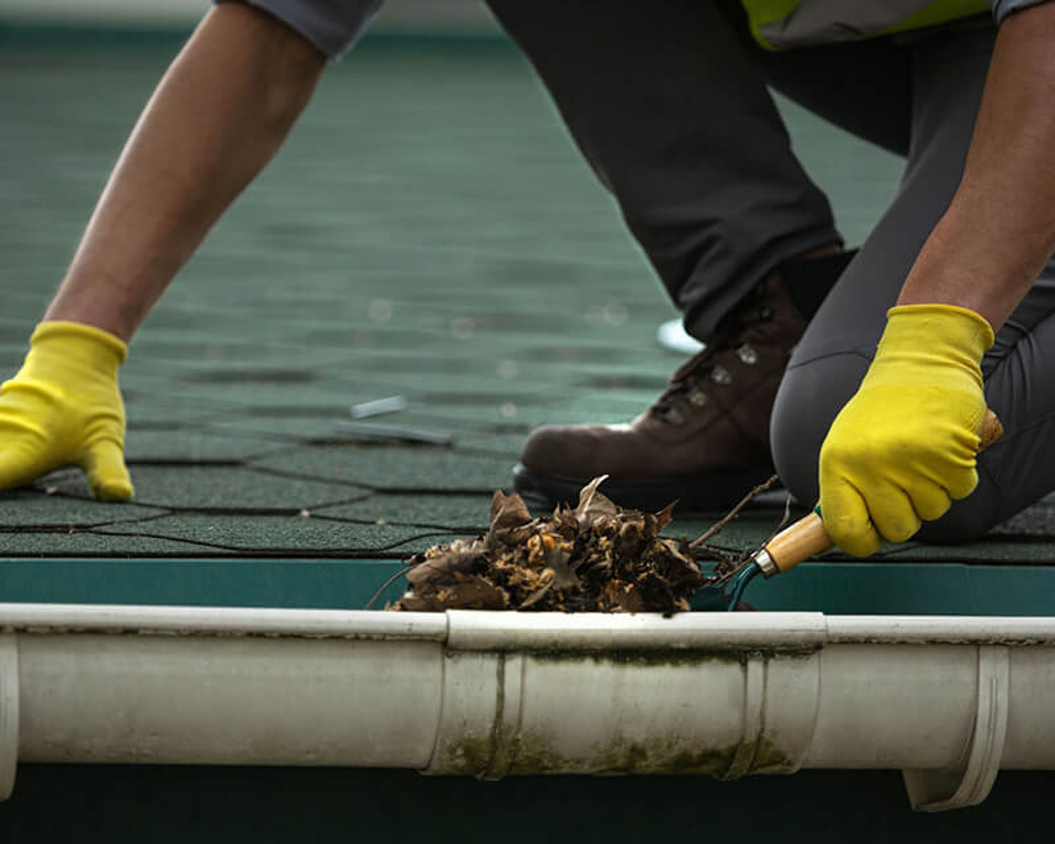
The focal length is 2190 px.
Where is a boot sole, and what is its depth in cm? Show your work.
Location: (642, 489)
Edge pixels: (513, 489), (772, 474)
Size in pixels = √((772 − 513)² + (489 − 474)²) = 259 px
Physical size ≈ 20.5 cm
Depth = focal length × physical size / size in pixels = 2190 × 20.5 / 259 = 173.3 cm
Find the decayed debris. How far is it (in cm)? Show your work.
Location: (558, 562)
Edge pixels: (408, 572), (695, 554)
Size in pixels = √((695 − 408)² + (572 − 554)²) = 288 px
Physical size ≈ 16.6 cm
Depth = focal length × physical size / size in pixels = 2190 × 16.6 / 288 = 126.2 cm
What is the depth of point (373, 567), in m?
1.406
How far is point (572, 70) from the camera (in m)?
1.870
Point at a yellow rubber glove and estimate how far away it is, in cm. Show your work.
Location: (907, 429)
Edge pixels: (852, 553), (960, 307)
Size in pixels = √((960 − 852)² + (553 − 307)²) = 269 px
Physical size ≈ 16.7 cm
Depth = focal length × physical size / size in pixels = 2190 × 16.7 / 269 = 136.0 cm
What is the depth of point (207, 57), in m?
1.724
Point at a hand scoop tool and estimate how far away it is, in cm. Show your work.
Location: (798, 545)
Edge pixels: (695, 608), (998, 421)
Size in pixels = √((998 − 695)² + (608 − 421)²) = 356 px
Physical size ≈ 21.4 cm
Depth = focal length × physical size / size in pixels = 2190 × 21.4 / 356 = 131.6 cm
